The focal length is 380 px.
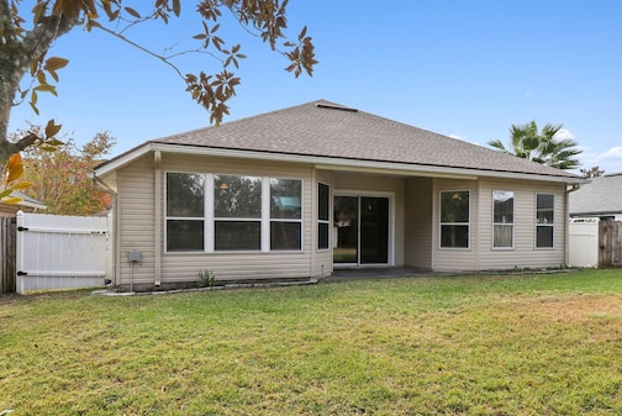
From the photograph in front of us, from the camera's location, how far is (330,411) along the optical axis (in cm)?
310

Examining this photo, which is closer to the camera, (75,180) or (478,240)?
(478,240)

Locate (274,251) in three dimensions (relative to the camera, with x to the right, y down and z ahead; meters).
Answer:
(-0.88, 1.02, 9.00)

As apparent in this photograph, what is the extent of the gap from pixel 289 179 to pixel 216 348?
5386mm

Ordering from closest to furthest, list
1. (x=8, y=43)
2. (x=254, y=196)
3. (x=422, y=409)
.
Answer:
(x=8, y=43), (x=422, y=409), (x=254, y=196)

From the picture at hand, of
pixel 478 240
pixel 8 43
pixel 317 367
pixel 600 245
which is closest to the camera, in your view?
pixel 8 43

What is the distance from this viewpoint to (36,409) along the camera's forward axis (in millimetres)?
2968

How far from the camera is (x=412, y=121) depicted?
15.3 meters

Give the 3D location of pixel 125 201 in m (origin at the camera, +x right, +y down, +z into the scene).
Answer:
(-3.98, -0.13, 7.90)

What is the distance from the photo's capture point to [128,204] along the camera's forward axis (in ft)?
26.0

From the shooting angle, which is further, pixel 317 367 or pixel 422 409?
pixel 317 367

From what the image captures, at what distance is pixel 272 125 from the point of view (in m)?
11.0

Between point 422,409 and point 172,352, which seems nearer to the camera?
point 422,409

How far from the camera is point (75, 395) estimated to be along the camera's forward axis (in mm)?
3192

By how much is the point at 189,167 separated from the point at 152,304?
313cm

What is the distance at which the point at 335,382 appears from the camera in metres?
3.58

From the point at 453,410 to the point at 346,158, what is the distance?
6.78m

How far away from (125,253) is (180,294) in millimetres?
1593

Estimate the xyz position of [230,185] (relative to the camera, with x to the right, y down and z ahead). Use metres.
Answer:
(-1.86, -0.51, 8.60)

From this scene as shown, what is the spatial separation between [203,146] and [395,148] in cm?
581

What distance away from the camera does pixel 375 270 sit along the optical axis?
37.7ft

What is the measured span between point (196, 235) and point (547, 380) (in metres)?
6.70

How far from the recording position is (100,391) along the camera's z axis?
326cm
